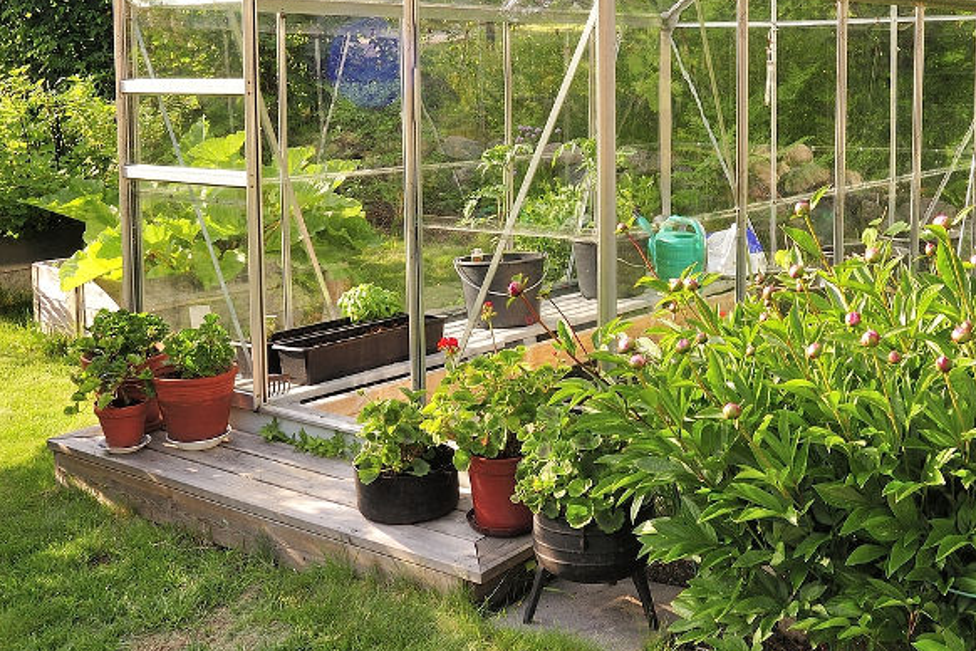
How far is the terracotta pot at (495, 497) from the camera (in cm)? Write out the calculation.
Edge pixels: (499, 457), (499, 538)
Real size ~ 26.1 cm
Apparent size = 538 - 457 = 81 px
Focal length ~ 1130 px
Depth = focal length * real size / apparent size = 1130 * 26.1 / 81 = 364.1 cm
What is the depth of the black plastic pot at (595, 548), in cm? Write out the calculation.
Edge pixels: (533, 546), (642, 561)
Real size ~ 31.9 cm
Apparent size = sqrt((642 - 533)**2 + (561 - 546)**2) = 110 px
Depth = focal length * real size / apparent size = 1130 * 31.9 / 110 = 327.7 cm
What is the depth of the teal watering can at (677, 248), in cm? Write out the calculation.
Edge pixels: (676, 215), (676, 280)
Real size ~ 27.2 cm
Apparent size = 280 - 215 = 65 px
Depth = focal length * real size / apparent size = 1130 * 27.2 / 65 = 472.9 cm
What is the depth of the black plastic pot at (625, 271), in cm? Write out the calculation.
Edge pixels: (574, 266), (646, 266)
Real size ~ 32.4 cm
Apparent size = 646 - 574 = 72 px
Depth = focal length * real size / apparent size = 1130 * 32.4 / 72 = 508.5 cm
